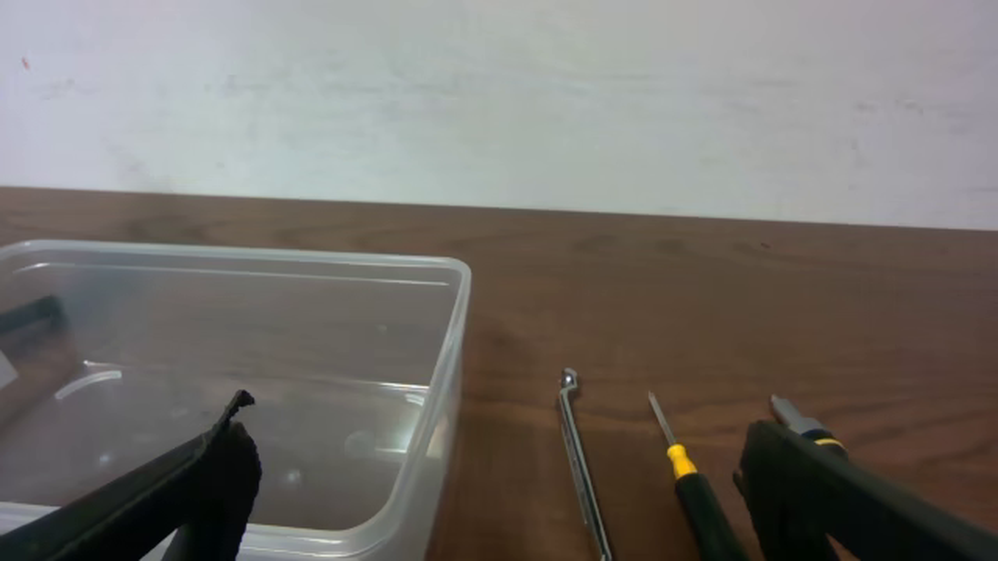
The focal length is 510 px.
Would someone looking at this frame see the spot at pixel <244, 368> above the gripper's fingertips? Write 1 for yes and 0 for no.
1
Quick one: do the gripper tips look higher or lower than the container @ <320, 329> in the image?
lower
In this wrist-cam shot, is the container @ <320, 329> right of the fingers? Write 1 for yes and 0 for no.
0
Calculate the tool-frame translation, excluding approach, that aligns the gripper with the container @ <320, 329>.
left by 12.0cm, down by 10.4cm
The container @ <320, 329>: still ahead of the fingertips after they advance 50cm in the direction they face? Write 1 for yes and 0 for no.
0
